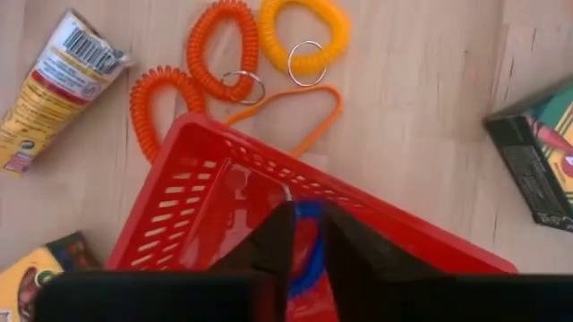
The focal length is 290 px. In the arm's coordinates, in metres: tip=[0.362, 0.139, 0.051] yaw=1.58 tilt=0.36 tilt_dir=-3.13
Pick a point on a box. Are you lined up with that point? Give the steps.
Box: pixel (64, 255)
Spot straight below the gripper: (305, 198)
Gap right in the picture ≈ -0.126 m
Gap up in the picture ≈ -0.031 m
Picture right, in the arm's axes = (cos(yaw), sin(yaw)) = (cos(1.58), sin(1.58)) = (-0.009, 1.000)
Picture up, in the arm's axes = (-sin(yaw), cos(yaw)) = (-1.000, -0.009)
Move = gap right * picture right + gap up * picture up = -0.126 * (-0.009, 1.000) + (-0.031) * (-1.000, -0.009) = (0.032, -0.126) m
Goal = tip + move = (0.362, 0.139) + (0.032, -0.126) = (0.394, 0.013) m
Distance to move = sqrt(0.032^2 + (-0.126)^2) = 0.130 m
Lined up (within 0.02 m)? 0.130 >= 0.02, so no
